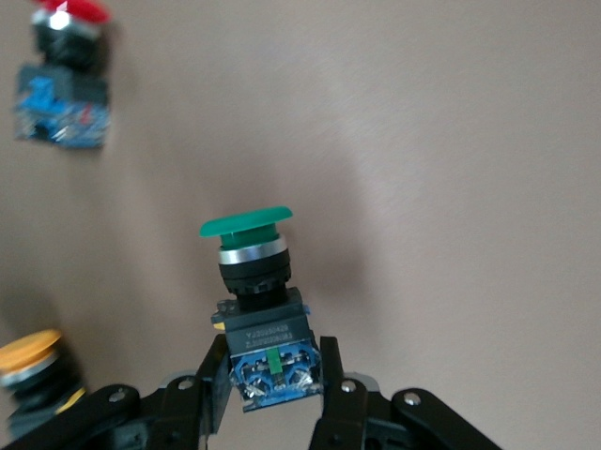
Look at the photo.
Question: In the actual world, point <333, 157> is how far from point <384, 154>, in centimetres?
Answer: They're about 3.0 centimetres apart.

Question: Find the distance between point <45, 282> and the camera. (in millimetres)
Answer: Maybe 237 millimetres.

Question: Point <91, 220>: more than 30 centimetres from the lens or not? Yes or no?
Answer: No

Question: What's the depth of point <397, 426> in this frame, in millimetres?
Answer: Approximately 104 millimetres.

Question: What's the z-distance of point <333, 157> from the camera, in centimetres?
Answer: The depth is 22.0 centimetres.

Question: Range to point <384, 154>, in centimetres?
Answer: The camera is 21.8 centimetres from point <384, 154>.

